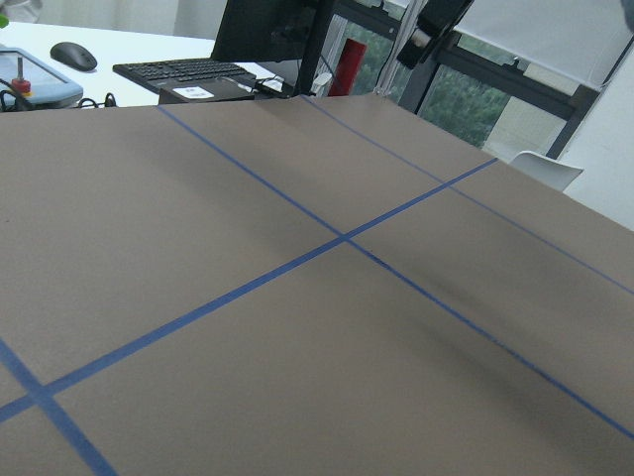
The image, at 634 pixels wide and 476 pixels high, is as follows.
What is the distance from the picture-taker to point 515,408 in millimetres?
454

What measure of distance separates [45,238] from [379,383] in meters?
0.334

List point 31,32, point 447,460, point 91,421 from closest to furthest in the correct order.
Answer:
point 91,421 → point 447,460 → point 31,32

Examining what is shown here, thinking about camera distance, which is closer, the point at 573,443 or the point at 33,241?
the point at 33,241

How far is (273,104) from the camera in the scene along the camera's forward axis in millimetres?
965

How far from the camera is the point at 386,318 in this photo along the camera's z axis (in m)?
0.501

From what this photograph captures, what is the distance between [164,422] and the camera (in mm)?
317

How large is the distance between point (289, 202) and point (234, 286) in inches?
8.25

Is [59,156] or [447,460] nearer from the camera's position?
[447,460]

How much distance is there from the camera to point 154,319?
0.388 m

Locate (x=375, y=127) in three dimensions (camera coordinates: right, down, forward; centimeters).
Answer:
(13.9, -26.5, 108.5)

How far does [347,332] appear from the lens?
460 mm

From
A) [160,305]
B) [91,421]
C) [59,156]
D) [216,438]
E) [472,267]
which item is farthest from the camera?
[472,267]

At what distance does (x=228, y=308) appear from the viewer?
16.89 inches

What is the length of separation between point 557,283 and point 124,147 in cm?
67.2

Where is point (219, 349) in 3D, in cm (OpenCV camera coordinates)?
(-8.2, 9.2, 38.6)

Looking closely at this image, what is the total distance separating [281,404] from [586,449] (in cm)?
30.7

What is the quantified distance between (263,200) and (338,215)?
0.367 ft

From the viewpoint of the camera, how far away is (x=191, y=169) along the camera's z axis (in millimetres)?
621

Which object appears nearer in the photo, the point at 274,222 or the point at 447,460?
the point at 447,460

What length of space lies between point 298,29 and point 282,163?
21.00 inches

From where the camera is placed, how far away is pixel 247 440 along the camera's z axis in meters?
0.328

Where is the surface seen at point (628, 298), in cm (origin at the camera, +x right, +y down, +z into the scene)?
(52.6, 10.0, 77.3)
